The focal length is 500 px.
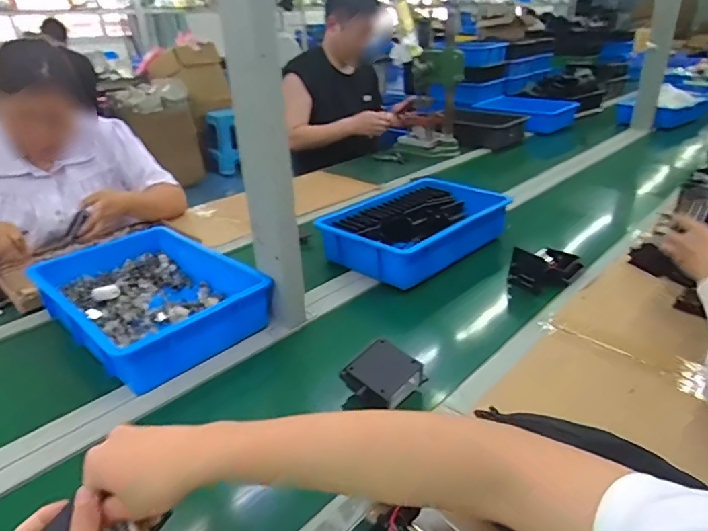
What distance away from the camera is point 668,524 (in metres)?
0.279

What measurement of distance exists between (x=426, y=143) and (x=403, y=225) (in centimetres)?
88.2

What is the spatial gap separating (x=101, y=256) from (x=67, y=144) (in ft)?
1.432

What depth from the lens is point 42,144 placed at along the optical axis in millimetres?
1299

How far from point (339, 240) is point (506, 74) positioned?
2.048m

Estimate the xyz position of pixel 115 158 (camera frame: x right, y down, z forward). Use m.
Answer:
(-0.635, -0.287, 1.364)

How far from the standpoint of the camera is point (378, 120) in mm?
2097

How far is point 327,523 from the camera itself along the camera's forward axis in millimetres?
555

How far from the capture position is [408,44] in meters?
1.823

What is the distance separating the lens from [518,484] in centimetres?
36.2

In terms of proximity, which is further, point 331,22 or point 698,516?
point 331,22

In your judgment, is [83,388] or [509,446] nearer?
[509,446]

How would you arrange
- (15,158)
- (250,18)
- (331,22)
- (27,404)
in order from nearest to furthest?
(250,18)
(27,404)
(15,158)
(331,22)

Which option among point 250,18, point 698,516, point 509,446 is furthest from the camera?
point 250,18

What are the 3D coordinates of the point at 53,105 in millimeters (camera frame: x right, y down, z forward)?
(-742, -395, 1268)

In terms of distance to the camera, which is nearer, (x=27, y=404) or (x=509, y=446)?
(x=509, y=446)

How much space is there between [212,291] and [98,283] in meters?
0.230

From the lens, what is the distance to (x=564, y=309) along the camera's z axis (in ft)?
2.957

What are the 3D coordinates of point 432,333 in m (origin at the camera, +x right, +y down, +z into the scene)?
(0.217, 0.187, 1.359)

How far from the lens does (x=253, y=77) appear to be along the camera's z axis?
729 mm

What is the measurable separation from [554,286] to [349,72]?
1.584 m

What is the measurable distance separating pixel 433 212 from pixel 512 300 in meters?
0.312

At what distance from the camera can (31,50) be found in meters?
1.201
